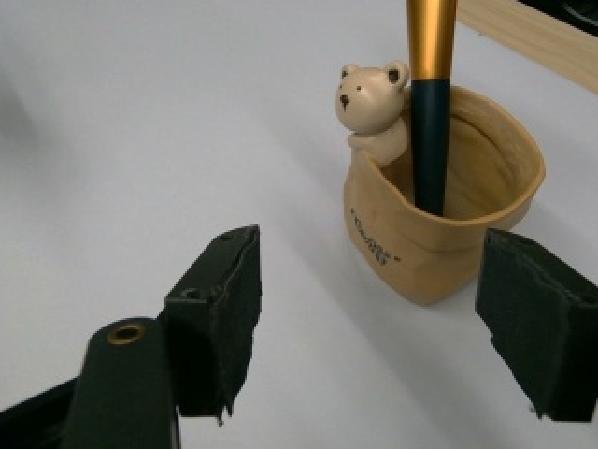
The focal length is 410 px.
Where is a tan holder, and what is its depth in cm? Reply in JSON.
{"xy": [419, 247], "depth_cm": 16.6}
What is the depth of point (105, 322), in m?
0.22
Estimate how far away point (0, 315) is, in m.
0.22
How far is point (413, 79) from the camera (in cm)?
16.6
